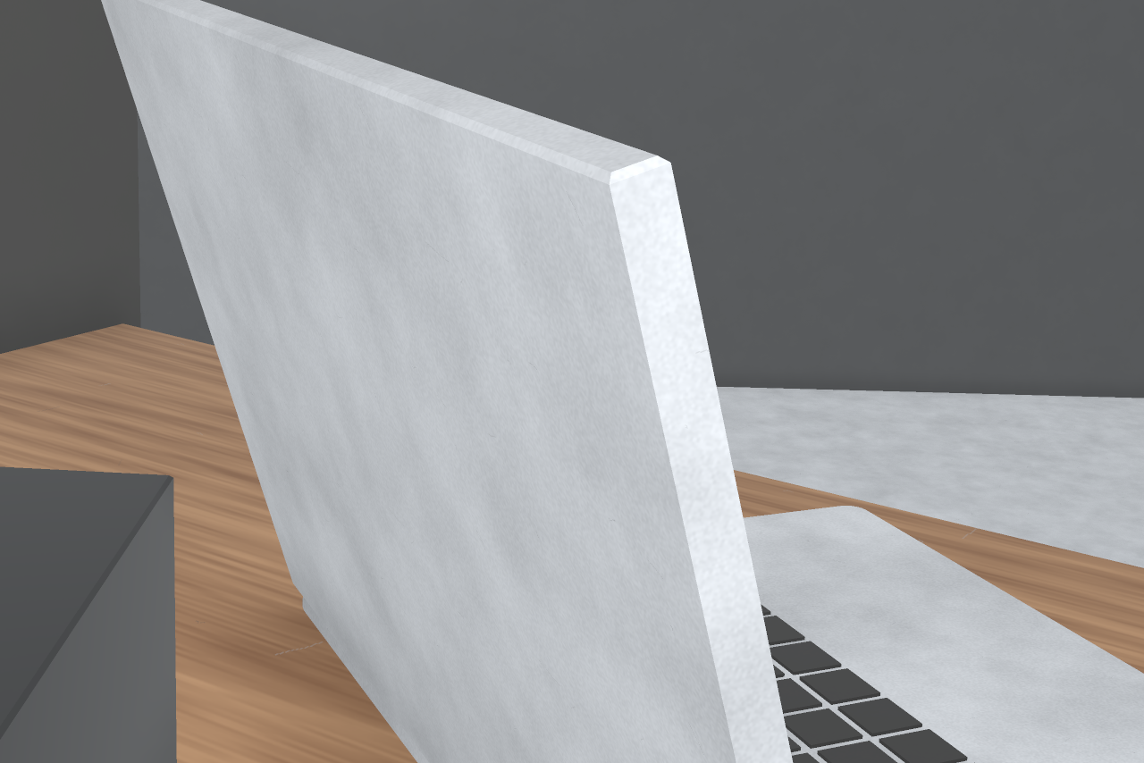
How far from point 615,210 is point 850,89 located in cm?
293.9

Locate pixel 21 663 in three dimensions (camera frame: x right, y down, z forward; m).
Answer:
(-0.097, 0.050, 0.299)

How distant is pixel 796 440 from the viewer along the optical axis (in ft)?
9.490

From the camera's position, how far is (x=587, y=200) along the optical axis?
19.7cm

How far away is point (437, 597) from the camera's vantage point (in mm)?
348

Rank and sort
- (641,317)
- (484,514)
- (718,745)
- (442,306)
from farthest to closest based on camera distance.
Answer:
(484,514), (442,306), (718,745), (641,317)

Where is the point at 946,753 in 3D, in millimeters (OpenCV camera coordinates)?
(96, 95, 435)

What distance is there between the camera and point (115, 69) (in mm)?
810

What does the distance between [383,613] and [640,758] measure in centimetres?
15.9

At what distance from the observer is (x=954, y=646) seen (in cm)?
50.1

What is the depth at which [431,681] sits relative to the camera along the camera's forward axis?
0.386 meters

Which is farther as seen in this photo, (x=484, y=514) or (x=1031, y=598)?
(x=1031, y=598)

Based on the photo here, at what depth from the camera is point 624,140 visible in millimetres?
3034

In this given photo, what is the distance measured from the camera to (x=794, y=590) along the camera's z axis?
1.757ft

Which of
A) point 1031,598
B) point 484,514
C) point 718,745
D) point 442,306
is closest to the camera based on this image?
point 718,745

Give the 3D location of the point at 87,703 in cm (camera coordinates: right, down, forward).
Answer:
(-9.4, 6.2, 32.9)

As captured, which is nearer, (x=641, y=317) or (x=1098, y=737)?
(x=641, y=317)

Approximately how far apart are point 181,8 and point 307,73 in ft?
0.318

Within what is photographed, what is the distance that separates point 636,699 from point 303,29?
9.176 feet

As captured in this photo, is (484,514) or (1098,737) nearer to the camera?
(484,514)

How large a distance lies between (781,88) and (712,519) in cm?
289.7

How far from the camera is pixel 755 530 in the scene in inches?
23.00

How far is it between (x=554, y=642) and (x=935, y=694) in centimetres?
22.0
